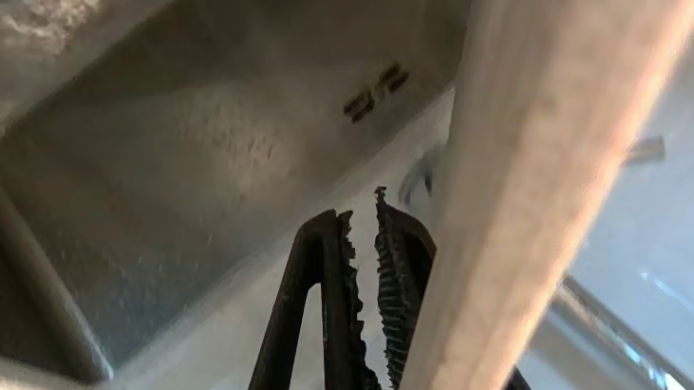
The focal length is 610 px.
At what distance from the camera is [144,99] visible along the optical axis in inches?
16.44

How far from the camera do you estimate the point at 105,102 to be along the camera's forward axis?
0.418 meters

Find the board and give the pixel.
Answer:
(551,145)

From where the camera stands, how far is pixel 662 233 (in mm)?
448

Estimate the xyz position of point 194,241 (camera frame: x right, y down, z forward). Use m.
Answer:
(-0.098, 0.029, 0.378)

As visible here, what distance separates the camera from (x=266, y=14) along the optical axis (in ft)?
1.433

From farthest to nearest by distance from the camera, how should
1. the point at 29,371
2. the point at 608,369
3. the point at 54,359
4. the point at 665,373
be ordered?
1. the point at 608,369
2. the point at 665,373
3. the point at 54,359
4. the point at 29,371

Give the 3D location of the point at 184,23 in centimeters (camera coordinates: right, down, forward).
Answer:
(-11.7, -12.2, 43.8)

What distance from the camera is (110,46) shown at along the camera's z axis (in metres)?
0.433

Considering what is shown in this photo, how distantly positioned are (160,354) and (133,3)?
9.67 inches

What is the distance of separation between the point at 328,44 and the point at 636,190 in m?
0.248

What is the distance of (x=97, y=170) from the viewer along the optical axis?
1.313ft

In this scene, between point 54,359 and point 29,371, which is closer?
point 29,371

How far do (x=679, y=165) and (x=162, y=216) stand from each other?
37.5 centimetres

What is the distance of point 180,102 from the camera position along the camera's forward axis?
41.5 centimetres

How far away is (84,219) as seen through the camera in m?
0.387

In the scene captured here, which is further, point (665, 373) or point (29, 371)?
point (665, 373)
